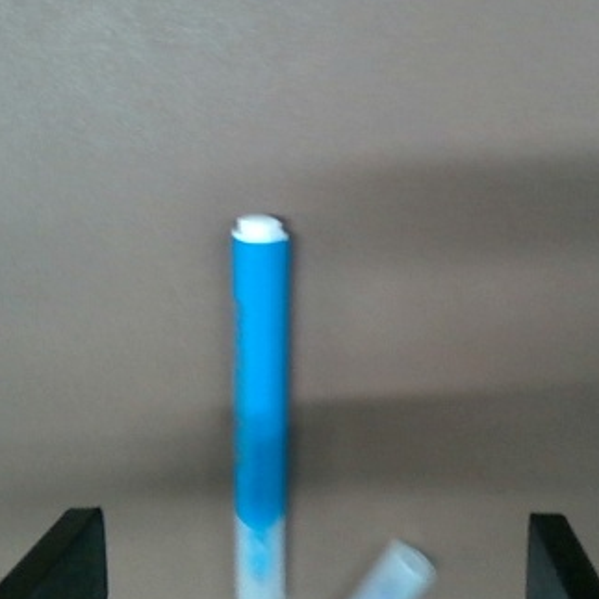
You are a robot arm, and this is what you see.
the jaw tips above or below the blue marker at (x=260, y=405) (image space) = below
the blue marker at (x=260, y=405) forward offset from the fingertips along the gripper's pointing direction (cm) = 6
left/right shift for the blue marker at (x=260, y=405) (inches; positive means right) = -1
